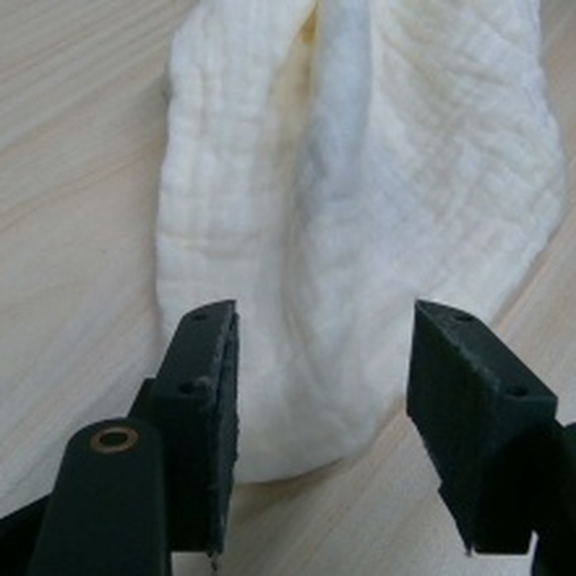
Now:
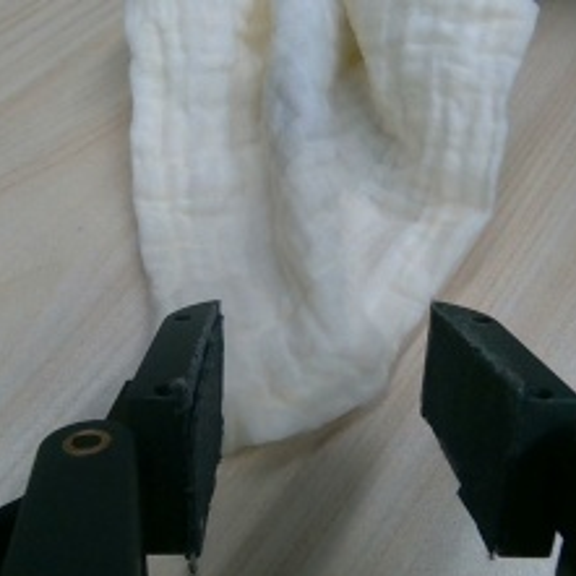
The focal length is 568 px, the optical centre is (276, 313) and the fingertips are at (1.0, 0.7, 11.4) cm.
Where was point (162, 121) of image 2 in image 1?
[193, 161]
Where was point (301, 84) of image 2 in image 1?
[333, 146]
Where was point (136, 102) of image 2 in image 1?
[171, 140]
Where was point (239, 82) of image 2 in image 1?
[267, 134]
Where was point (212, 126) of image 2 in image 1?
[239, 172]
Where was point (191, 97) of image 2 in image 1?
[223, 143]
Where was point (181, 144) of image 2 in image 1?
[208, 186]
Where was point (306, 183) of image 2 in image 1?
[323, 241]
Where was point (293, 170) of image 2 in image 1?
[312, 227]
